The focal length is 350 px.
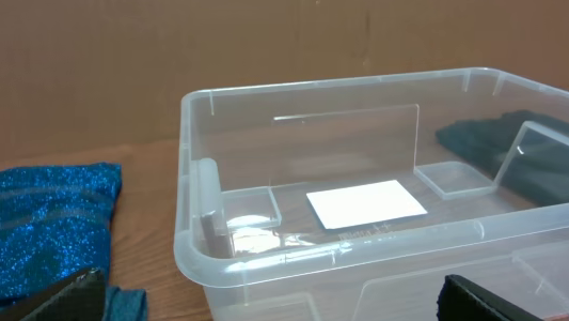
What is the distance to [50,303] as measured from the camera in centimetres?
7.2

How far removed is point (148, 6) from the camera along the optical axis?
0.51 metres

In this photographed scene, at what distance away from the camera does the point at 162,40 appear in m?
0.54

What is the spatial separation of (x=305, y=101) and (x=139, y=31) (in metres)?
0.30

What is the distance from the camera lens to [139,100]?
1.854 ft

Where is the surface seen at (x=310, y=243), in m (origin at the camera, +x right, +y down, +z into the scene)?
(0.026, 0.086, 0.362)

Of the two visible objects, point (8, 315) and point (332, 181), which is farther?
point (332, 181)

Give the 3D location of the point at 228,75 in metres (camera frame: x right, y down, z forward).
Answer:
(-0.095, -0.145, 0.593)

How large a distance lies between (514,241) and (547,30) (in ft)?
2.57

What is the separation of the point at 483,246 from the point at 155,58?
51.9 centimetres

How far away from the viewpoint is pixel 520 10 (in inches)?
28.17

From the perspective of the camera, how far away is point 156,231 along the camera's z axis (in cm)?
38.3

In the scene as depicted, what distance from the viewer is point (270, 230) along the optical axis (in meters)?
0.38

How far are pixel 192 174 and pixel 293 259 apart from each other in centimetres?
11.5

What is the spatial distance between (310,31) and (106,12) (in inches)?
12.73

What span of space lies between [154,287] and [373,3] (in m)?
0.57

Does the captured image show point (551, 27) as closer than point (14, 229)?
No

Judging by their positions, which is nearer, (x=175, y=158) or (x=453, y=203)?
(x=453, y=203)

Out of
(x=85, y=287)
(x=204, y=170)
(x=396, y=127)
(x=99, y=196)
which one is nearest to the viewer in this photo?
(x=85, y=287)

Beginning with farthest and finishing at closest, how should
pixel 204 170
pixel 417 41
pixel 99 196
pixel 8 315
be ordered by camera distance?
1. pixel 417 41
2. pixel 99 196
3. pixel 204 170
4. pixel 8 315

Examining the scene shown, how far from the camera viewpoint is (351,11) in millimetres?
611

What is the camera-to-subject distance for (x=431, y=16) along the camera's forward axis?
0.66 meters

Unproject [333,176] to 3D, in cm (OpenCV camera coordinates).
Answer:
(6.4, 2.1, 46.1)
